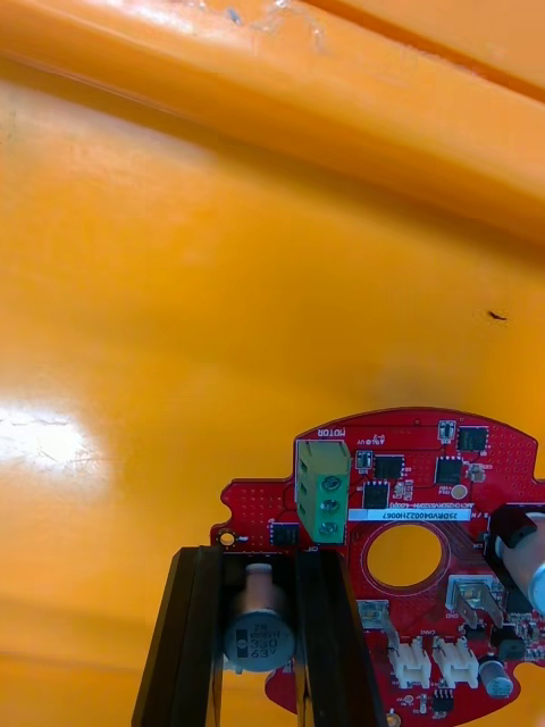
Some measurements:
The distance from the camera to the spot at <305, 90> is 0.079 meters.
From the lens, the spot at <202, 320> is about 0.162 meters away.
Comparing the spot at <333, 19> and the spot at <133, 113>, the more distant object is the spot at <133, 113>.
The distance between the lens and the spot at <405, 287> is 0.160 meters.
